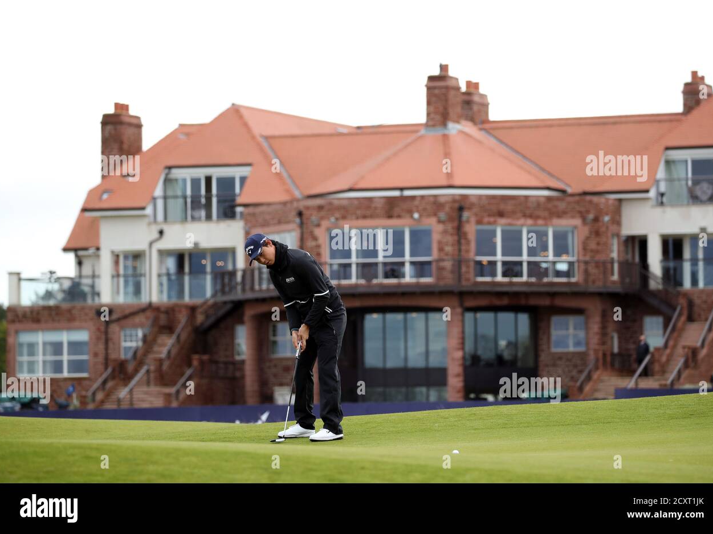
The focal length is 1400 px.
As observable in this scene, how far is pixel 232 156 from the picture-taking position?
55019 millimetres

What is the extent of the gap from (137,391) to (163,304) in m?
6.27

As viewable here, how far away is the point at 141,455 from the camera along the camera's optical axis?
10.8 metres

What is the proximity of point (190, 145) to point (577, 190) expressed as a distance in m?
15.9

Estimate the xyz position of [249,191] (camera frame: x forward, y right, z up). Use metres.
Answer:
(52.67, -4.01, 2.84)

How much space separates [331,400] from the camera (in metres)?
14.1

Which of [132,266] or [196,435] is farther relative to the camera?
[132,266]

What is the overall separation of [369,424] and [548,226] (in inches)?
1284

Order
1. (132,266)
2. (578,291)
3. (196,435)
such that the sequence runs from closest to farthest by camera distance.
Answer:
(196,435) < (578,291) < (132,266)

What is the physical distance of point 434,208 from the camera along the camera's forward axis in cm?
4755

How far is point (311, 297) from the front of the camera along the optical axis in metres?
14.2

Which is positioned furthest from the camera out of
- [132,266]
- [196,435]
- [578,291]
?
[132,266]

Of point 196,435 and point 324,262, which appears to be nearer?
point 196,435

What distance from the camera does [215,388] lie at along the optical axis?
50489 millimetres

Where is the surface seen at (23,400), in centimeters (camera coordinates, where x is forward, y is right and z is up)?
(5286, -1257, -504)

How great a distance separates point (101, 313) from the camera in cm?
5463

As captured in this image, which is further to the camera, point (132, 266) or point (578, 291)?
point (132, 266)

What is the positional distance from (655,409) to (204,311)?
3652 centimetres

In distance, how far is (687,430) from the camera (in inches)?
621

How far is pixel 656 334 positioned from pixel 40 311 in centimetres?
2391

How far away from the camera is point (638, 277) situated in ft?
161

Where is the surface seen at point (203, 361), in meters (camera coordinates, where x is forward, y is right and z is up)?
(49.99, -5.47, -3.38)

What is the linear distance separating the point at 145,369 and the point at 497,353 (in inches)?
490
